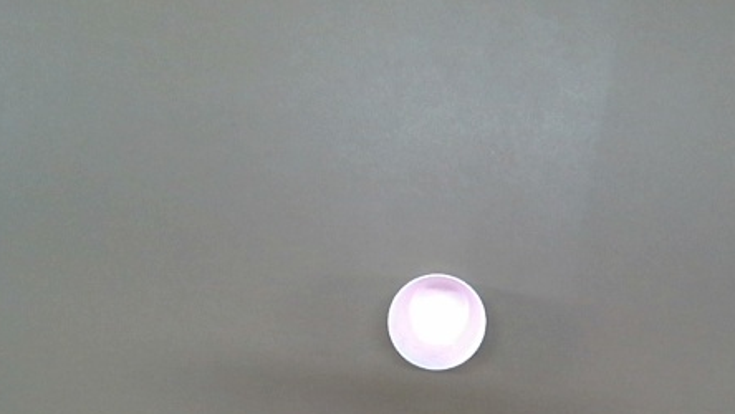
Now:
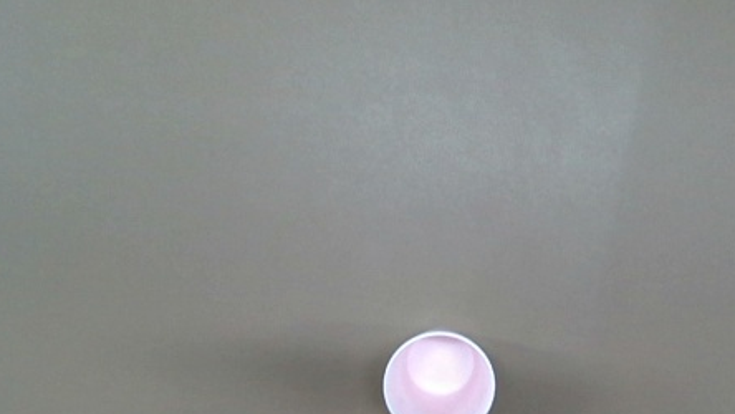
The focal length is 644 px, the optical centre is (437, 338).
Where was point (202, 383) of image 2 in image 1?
[228, 331]
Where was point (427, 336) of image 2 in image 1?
[427, 278]
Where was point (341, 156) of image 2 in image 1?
[348, 125]
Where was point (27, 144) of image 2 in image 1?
[71, 121]
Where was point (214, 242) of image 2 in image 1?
[236, 204]
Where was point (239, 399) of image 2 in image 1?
[260, 346]
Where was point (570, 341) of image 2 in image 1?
[555, 288]
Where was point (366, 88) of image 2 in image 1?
[369, 64]
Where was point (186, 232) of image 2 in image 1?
[211, 196]
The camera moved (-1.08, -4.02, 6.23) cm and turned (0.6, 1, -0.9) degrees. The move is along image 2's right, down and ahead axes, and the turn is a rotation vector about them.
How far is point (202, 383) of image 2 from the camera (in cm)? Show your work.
In image 1: (228, 331)
Lens distortion: small
Without the rotation = (228, 331) rotated by (-0.6, -1, 0.9) degrees = (216, 334)
Disparity in y = 334 − 383 = -49 px
Pixels from centre = 334 − 338 = -4 px
Depth = (focal length × move down − pixels from centre × move ahead) ÷ disparity = (644 × (-4.02) − (-4) × 6.23) ÷ (-49) = (-2588.88 − (-24.92)) ÷ (-49) = -2563.96 ÷ (-49) = 52.3 cm
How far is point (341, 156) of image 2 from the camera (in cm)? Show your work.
In image 1: (348, 125)
Lens distortion: small
Without the rotation = (348, 125) rotated by (-0.6, -1, 0.9) degrees = (340, 130)
Disparity in y = 130 − 156 = -26 px
Pixels from centre = 130 − 338 = -208 px
Depth = (focal length × move down − pixels from centre × move ahead) ÷ disparity = (644 × (-4.02) − (-208) × 6.23) ÷ (-26) = (-2588.88 − (-1295.84)) ÷ (-26) = -1293.04 ÷ (-26) = 49.7 cm
